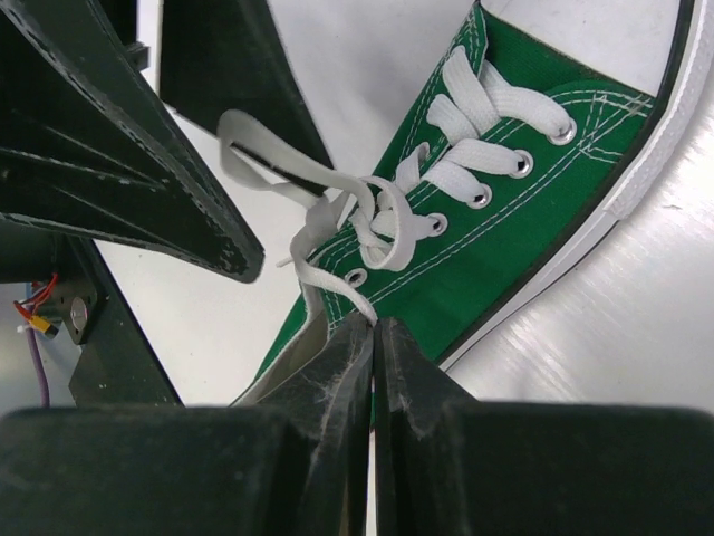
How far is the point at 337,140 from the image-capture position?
0.869 ft

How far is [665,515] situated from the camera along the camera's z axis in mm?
29

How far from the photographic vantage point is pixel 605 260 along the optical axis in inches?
7.19

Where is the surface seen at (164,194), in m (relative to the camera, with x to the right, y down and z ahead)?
(-0.055, -0.021, 0.140)

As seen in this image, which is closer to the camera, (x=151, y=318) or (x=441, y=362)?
(x=441, y=362)

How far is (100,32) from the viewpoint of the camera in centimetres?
11.5

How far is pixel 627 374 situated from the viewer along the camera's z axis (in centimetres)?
17.9

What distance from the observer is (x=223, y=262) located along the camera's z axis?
0.151 meters

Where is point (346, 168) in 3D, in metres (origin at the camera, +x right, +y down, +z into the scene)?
(-0.005, -0.054, 0.261)

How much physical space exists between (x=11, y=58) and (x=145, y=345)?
304 mm

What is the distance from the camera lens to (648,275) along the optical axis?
0.173 meters

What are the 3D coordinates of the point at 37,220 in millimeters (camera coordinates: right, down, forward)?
(-95, -14, 147)

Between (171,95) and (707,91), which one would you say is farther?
(171,95)

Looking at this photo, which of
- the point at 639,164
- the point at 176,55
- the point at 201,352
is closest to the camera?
the point at 639,164

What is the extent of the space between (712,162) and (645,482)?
0.175m

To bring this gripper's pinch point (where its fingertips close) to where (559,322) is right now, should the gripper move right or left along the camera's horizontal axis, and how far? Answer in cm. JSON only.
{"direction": "right", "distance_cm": 7.8}

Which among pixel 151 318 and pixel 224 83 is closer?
pixel 224 83

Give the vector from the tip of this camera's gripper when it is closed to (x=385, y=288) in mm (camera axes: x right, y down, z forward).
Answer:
(5, -10, 30)

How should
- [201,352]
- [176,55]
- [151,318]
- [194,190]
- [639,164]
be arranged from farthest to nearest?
[151,318] > [201,352] > [176,55] > [639,164] > [194,190]

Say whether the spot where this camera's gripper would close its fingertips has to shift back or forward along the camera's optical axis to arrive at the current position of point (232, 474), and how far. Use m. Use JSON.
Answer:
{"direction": "back", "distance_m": 0.115}

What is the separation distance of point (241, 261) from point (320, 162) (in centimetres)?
5.4

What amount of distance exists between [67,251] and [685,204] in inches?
19.11

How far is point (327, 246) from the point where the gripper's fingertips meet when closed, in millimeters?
43

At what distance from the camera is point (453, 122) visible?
16.7 centimetres

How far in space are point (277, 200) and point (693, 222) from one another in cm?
21.4

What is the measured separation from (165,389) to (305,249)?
0.256 metres

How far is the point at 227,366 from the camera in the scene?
13.05 inches
